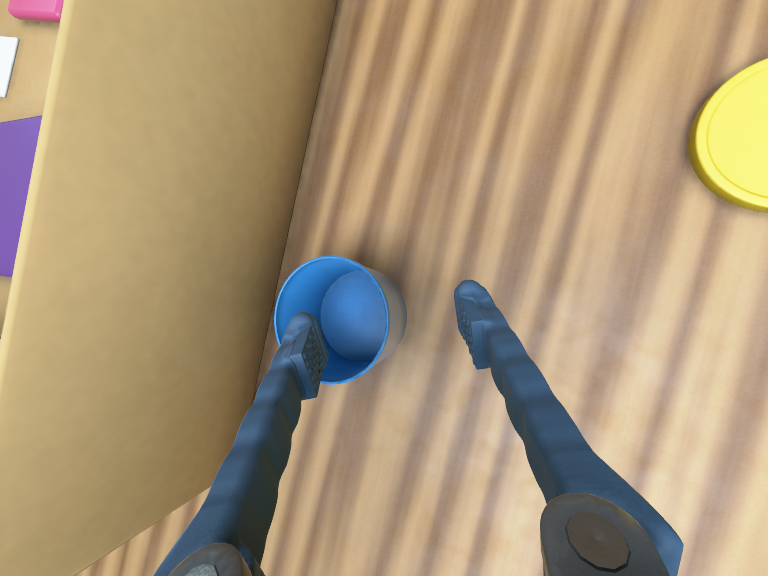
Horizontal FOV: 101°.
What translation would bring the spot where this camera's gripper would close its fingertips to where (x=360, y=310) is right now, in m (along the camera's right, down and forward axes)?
(-0.023, 0.000, 0.102)

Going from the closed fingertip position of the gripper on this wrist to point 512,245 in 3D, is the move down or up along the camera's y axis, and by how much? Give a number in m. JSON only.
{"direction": "up", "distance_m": 0.053}

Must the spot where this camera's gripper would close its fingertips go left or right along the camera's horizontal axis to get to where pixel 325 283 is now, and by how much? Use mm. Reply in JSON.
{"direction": "left", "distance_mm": 54}

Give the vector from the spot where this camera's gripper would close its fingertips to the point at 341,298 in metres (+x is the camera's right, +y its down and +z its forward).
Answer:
(-0.041, -0.011, 0.108)

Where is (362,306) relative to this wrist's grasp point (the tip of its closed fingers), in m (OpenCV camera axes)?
(-0.022, -0.004, 0.101)

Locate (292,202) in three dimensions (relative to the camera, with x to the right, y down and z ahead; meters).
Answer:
(-0.087, -0.081, 0.298)

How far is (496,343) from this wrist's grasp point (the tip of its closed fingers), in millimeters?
69

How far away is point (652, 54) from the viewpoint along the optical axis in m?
0.218

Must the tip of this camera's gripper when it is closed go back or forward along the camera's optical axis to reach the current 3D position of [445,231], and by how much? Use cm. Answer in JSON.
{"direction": "forward", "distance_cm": 8.3}

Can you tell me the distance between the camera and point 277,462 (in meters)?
0.106

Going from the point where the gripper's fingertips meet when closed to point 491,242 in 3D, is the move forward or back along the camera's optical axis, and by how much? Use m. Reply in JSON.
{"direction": "forward", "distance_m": 0.071}

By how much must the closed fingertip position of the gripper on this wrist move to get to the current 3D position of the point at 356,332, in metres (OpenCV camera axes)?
(-0.027, 0.019, 0.102)

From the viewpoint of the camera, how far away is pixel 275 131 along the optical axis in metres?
0.259

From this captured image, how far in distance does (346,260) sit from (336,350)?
0.102 m

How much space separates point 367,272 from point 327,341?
10.3 cm

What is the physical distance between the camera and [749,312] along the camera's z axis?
195 millimetres

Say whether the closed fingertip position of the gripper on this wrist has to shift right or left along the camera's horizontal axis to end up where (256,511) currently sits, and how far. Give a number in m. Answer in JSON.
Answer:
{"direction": "left", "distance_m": 0.038}

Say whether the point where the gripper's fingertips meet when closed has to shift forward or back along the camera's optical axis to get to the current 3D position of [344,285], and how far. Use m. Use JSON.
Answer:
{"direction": "forward", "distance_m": 0.108}

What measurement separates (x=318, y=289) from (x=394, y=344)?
0.084m

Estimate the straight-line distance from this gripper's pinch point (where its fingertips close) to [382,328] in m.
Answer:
0.096
